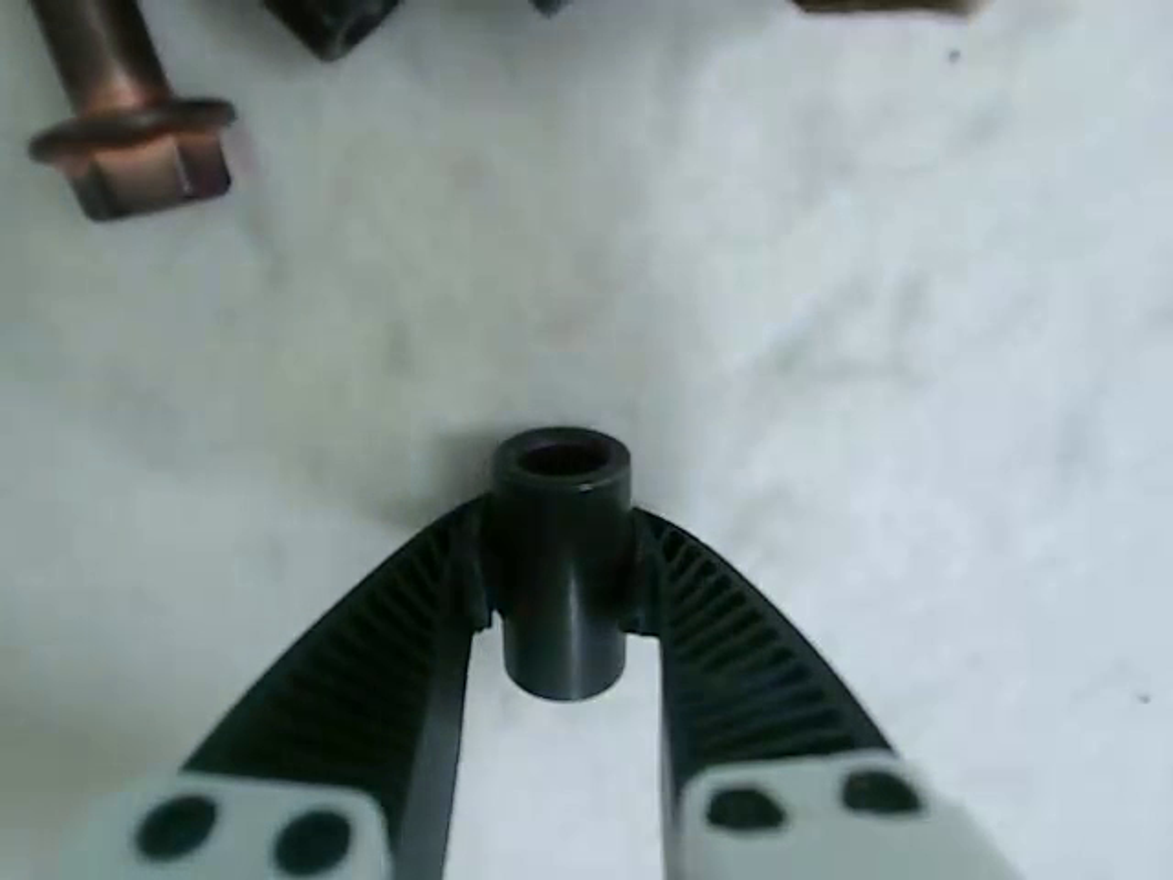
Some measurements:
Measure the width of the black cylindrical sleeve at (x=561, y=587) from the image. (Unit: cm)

Approx. 2.3 centimetres

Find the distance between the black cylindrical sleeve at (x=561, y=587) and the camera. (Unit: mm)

Approx. 122 millimetres

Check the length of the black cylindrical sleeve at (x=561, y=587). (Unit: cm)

Approx. 4.3 centimetres

